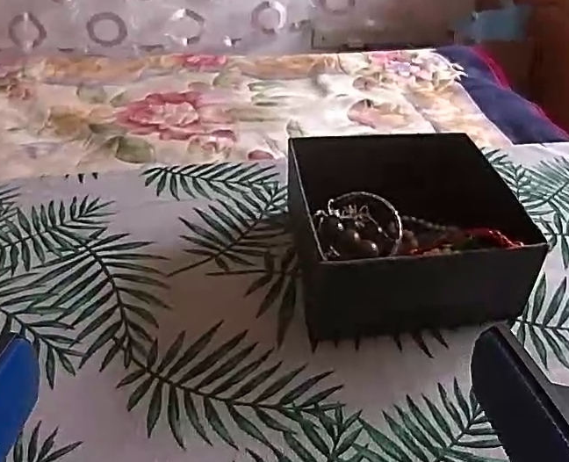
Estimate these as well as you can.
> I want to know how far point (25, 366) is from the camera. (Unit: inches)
4.2 inches.
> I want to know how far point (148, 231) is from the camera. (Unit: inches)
14.2 inches.
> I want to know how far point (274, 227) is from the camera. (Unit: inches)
14.5 inches.
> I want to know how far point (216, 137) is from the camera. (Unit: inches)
41.9 inches.
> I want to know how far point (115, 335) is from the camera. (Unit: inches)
11.3 inches.
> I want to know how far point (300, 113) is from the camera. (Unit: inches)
46.8 inches.
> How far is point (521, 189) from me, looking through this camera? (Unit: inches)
16.3 inches.
